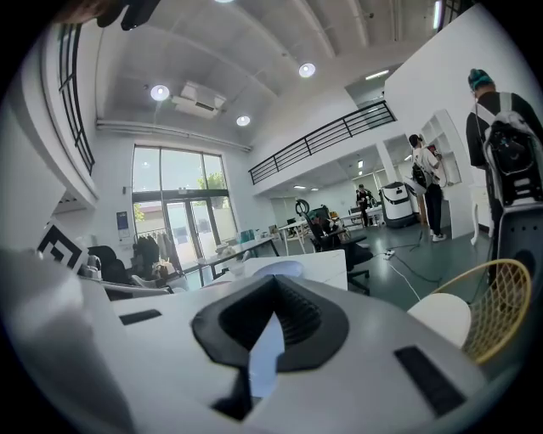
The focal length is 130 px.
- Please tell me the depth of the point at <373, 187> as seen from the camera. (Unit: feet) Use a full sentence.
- Seen from the camera, the point at <373, 187> lies at a depth of 21.4 feet.
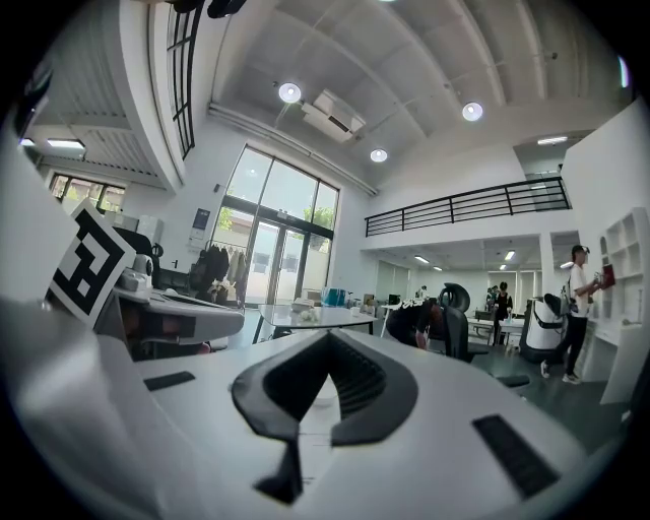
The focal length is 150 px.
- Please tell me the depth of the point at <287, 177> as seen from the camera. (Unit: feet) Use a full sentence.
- Seen from the camera, the point at <287, 177> lies at a depth of 14.6 feet.
